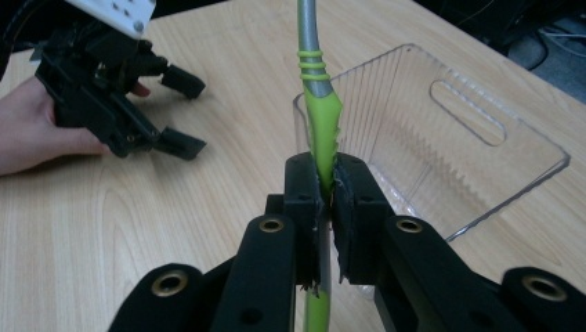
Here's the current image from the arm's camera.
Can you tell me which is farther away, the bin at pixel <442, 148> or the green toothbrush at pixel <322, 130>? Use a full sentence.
Of the bin at pixel <442, 148> and the green toothbrush at pixel <322, 130>, the one sitting further away is the bin.

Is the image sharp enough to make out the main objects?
Yes, the main objects are clear enough to make out.

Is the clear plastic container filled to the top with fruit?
No, it isn't.

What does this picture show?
A black gripper holds a green and grey toothbrush-like object over a wooden table, with a clear plastic container behind it and a hand next to another black gripper at the left.

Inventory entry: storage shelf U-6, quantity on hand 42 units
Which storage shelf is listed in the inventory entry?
The storage shelf listed is U-6.

